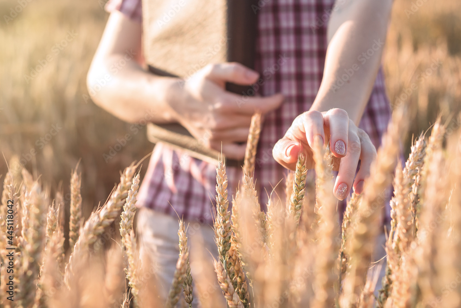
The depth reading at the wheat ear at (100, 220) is 16.2 inches.
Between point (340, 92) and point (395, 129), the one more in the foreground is point (395, 129).
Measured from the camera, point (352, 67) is 22.0 inches away.
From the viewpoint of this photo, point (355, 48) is 22.0 inches away.
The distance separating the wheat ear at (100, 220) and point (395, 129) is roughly 9.1 inches.
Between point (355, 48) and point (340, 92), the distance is 2.3 inches.
